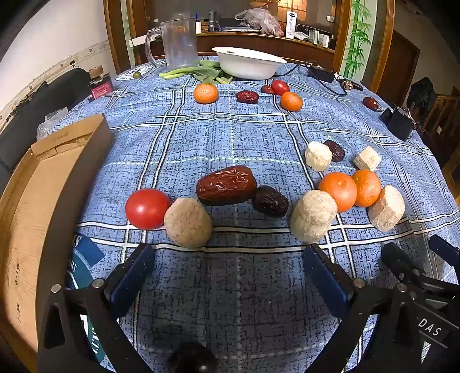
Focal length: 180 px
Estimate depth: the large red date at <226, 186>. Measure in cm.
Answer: 11.9
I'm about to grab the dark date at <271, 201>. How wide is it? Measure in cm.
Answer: 2.6
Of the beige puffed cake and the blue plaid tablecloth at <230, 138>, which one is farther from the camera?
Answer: blue plaid tablecloth
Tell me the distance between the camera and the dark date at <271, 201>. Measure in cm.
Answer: 11.9
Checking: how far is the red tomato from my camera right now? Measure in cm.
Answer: 10.3
